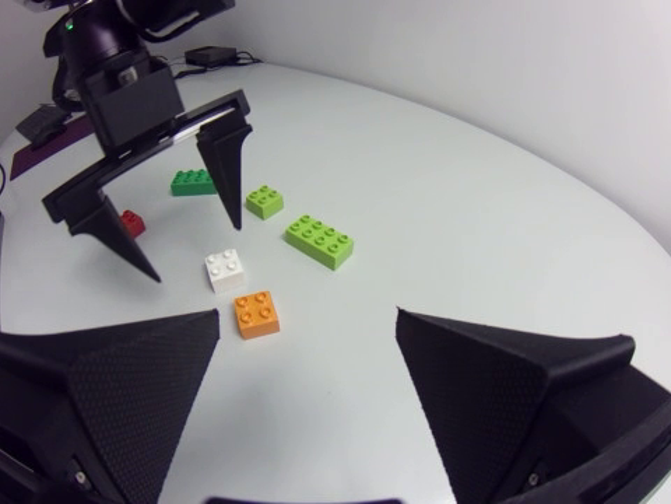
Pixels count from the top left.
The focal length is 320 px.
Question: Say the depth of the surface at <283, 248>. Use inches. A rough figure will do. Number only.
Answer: 13

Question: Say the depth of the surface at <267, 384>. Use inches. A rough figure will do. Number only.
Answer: 9

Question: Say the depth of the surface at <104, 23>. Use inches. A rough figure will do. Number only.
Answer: 4

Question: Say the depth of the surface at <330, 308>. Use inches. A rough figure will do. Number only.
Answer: 11

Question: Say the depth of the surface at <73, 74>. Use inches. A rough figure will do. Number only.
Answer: 5

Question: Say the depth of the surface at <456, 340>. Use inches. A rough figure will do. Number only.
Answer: 3

